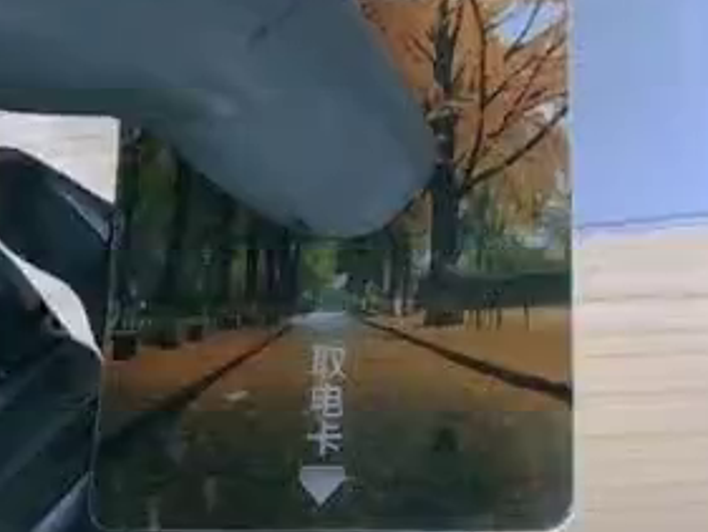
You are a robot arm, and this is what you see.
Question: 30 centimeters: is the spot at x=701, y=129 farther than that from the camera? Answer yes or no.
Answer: no

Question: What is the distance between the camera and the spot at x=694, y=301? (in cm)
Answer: approx. 22.4 centimeters

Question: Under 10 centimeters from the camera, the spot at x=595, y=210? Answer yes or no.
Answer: no

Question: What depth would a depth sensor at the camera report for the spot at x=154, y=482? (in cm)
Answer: approx. 11.9 centimeters

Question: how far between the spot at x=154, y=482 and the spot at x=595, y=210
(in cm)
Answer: approx. 8.5 centimeters

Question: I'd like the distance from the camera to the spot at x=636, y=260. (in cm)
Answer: approx. 21.7 centimeters

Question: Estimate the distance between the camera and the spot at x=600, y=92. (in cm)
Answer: approx. 15.7 centimeters

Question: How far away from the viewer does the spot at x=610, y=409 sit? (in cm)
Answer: approx. 25.4 centimeters

